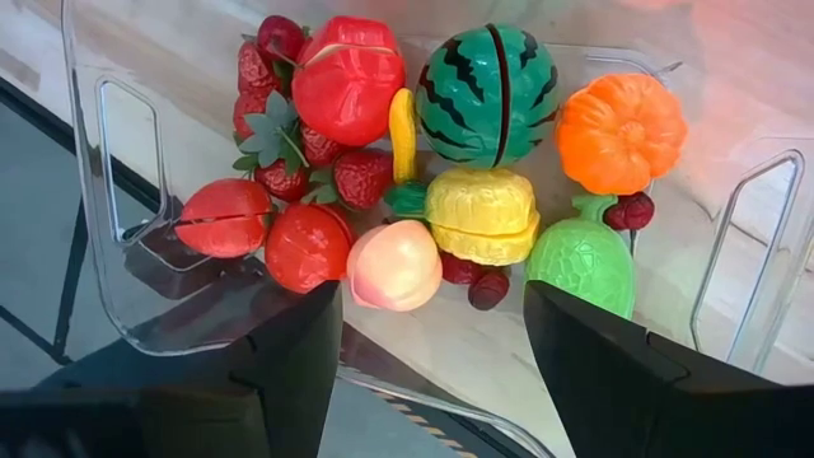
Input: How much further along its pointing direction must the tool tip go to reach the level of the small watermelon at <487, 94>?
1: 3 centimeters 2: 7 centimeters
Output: 2
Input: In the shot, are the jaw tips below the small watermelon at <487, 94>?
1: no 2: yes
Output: 2
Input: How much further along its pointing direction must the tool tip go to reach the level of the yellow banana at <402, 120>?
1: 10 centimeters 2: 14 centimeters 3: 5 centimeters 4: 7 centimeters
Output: 1
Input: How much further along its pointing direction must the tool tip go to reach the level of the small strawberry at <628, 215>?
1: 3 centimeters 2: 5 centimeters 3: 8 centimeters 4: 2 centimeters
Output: 3
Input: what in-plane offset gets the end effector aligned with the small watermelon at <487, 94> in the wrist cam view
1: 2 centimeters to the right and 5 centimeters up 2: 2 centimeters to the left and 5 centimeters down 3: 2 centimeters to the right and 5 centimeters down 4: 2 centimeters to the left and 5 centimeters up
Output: 1
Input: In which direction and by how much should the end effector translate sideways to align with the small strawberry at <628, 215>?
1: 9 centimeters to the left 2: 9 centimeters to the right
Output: 2
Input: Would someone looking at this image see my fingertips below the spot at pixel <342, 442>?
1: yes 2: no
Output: 2
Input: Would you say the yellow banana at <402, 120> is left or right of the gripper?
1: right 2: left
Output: 2
